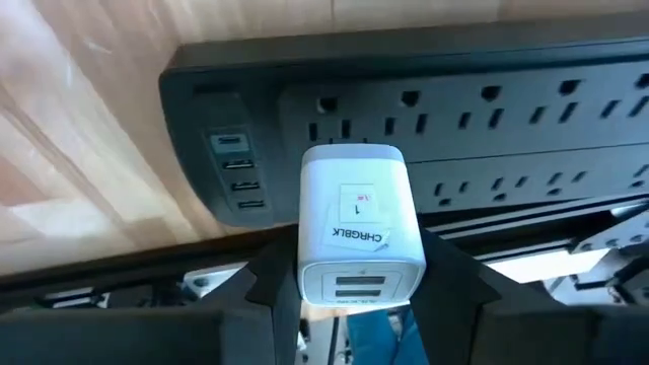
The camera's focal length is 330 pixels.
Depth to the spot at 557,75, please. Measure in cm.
12.6 cm
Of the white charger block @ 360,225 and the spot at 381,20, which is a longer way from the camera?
The spot at 381,20
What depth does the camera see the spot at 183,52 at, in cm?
12.9 cm
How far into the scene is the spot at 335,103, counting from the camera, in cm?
13.0 cm
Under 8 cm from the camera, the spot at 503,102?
No
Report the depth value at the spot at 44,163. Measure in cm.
16.8 cm
